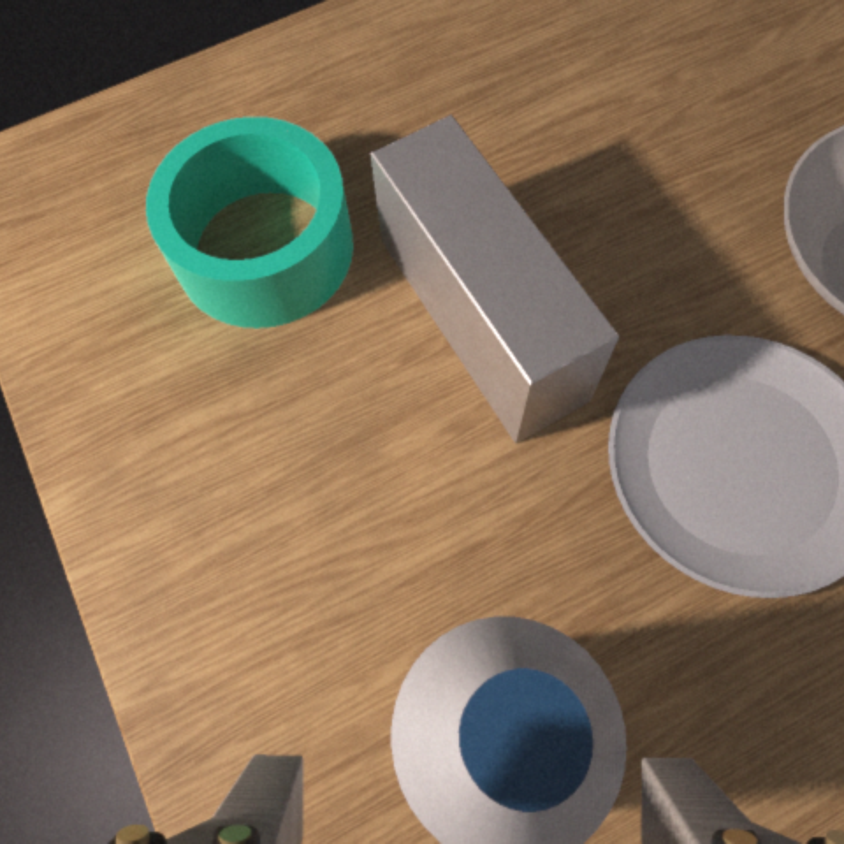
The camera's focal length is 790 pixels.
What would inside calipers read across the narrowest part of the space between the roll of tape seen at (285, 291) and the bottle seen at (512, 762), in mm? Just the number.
192
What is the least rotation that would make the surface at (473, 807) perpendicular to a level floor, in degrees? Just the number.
30
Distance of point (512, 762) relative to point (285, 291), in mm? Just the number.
273
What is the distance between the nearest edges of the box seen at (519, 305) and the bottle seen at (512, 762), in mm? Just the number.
101
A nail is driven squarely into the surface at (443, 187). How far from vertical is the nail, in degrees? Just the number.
0
